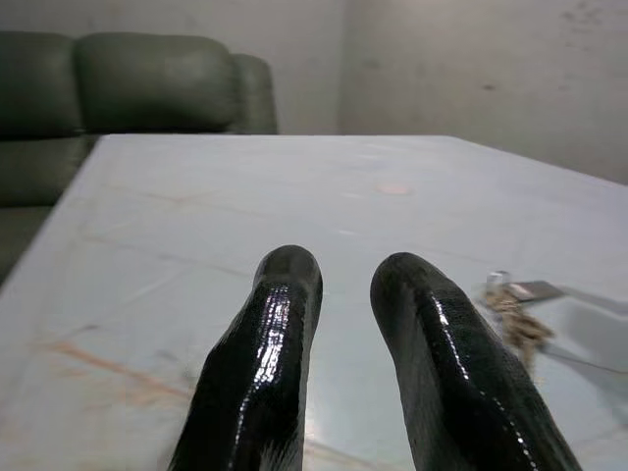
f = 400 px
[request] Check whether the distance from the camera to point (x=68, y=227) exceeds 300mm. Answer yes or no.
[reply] Yes.
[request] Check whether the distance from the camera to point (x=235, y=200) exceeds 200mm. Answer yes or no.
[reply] Yes.
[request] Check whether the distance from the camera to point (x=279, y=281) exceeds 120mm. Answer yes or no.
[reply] No.
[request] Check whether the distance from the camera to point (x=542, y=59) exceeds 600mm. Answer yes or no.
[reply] Yes.
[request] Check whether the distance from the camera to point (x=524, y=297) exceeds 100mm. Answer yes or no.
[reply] Yes.
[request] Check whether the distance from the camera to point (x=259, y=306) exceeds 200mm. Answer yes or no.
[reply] No.
